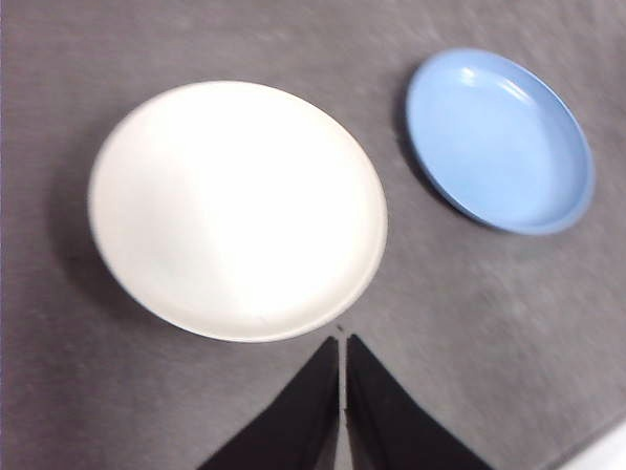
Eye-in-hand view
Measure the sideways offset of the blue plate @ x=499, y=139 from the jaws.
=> Right by 15.5 cm.
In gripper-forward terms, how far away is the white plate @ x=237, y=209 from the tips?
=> 23.5 cm.
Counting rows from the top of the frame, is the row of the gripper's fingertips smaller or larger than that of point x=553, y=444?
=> Smaller.
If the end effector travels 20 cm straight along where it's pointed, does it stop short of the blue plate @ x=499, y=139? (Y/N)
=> Y.
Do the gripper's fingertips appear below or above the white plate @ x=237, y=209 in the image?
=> Below.
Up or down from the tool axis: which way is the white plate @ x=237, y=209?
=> Down.
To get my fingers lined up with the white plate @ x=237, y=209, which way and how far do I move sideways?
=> Left by 8.0 cm.
